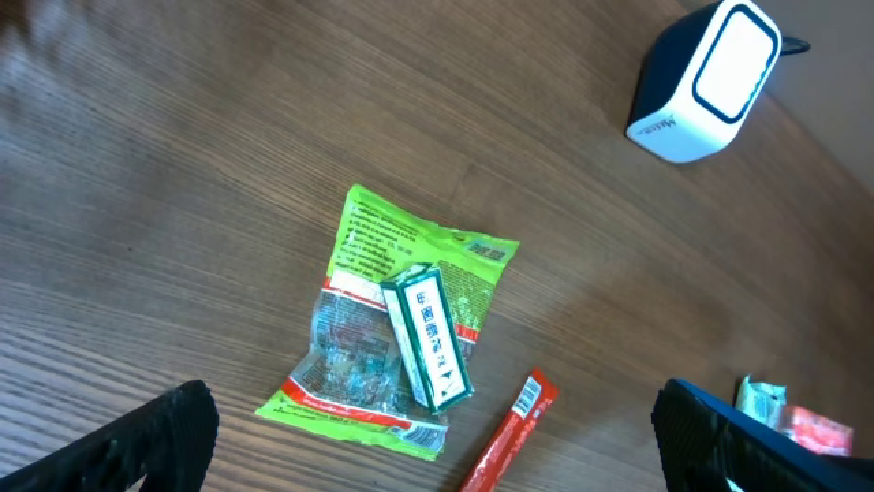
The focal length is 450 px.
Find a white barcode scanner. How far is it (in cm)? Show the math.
Position in the image: (714, 53)
Endpoints: (650, 49), (751, 104)
Apparent size = √((751 − 650)² + (104 − 49)²) = 115 px
Physical size ≈ 10.3 cm
Depth = focal length × physical size ÷ apparent size = 450 × 10.3 ÷ 115 = 40.3 cm
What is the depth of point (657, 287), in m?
0.451
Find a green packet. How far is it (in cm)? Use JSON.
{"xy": [344, 397], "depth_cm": 28.2}
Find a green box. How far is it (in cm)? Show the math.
Position in the image: (414, 293)
Endpoints: (407, 270), (448, 406)
Apparent size = √((448 − 407)² + (406 − 270)²) = 142 px
Physical size ≈ 9.6 cm
Depth = focal length × physical size ÷ apparent size = 450 × 9.6 ÷ 142 = 30.4 cm
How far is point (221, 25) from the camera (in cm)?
28.2
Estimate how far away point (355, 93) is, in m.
0.319
